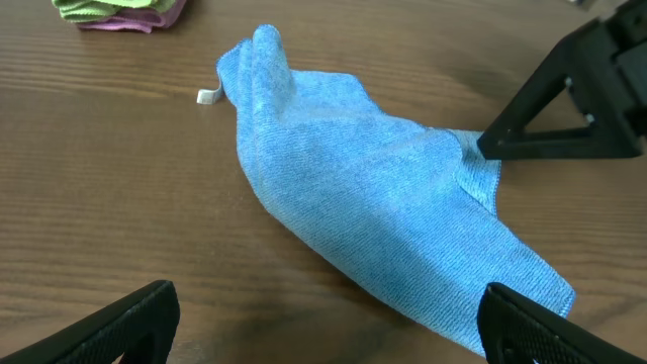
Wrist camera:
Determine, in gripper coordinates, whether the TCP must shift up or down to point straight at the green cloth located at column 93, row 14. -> Up.
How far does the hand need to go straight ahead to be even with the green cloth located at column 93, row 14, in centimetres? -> 28.0 centimetres.
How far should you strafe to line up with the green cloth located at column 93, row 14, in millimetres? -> Left: 224 millimetres.
